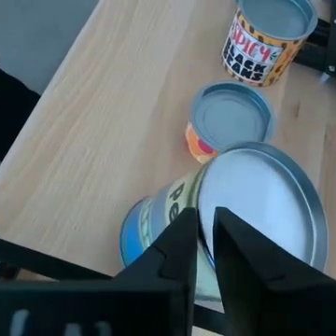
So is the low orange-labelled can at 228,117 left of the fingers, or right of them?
right
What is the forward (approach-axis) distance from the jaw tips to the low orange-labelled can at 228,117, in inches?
5.0 in
